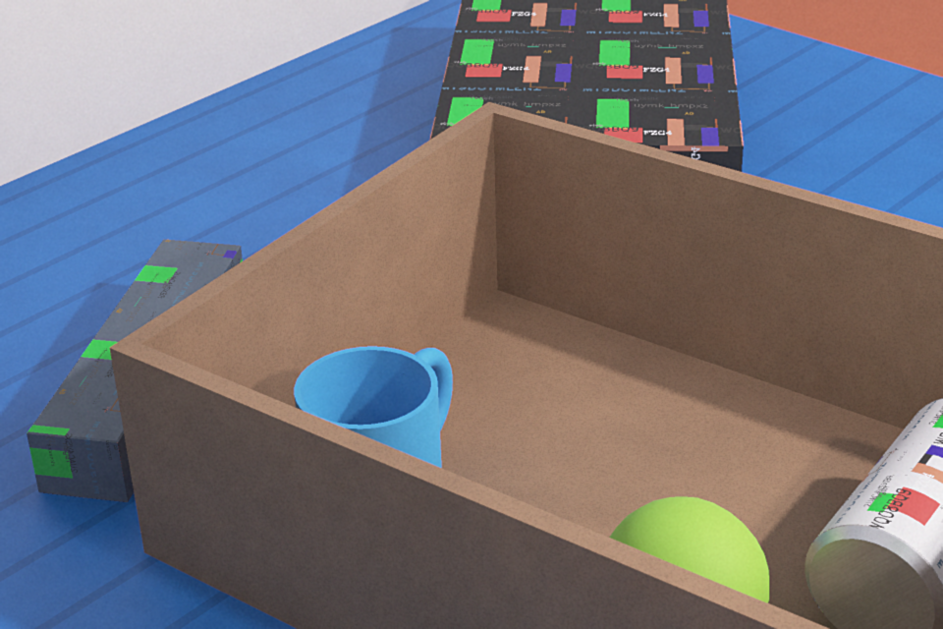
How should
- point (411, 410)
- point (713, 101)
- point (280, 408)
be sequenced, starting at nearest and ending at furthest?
1. point (280, 408)
2. point (411, 410)
3. point (713, 101)

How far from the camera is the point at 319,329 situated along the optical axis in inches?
34.78

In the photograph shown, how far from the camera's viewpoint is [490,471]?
34.47 inches

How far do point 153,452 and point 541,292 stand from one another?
0.296m

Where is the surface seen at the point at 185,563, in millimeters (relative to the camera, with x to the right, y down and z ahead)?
(-137, 119, 816)

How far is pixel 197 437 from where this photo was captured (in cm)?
76.1

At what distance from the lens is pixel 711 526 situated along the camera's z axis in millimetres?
721

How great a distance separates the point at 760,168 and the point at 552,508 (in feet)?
1.286

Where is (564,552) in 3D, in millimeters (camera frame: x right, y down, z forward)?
(35, 91, 652)

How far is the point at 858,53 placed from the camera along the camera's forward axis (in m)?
1.305

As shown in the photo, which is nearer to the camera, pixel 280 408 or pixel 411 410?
pixel 280 408

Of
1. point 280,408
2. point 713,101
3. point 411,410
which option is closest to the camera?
point 280,408

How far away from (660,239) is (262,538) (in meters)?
0.293

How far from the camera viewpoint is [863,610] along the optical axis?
747 mm

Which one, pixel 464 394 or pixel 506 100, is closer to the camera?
pixel 464 394

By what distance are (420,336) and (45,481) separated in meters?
0.224

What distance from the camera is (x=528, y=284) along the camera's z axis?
1007 mm

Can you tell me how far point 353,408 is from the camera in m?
0.845

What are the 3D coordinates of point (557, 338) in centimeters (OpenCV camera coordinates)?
(4.9, 1.4, 97.8)

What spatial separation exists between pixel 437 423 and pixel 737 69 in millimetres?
577

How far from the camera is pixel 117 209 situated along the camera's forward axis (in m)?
1.128

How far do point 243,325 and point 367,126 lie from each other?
42.0 centimetres

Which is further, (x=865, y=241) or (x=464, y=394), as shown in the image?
(x=464, y=394)
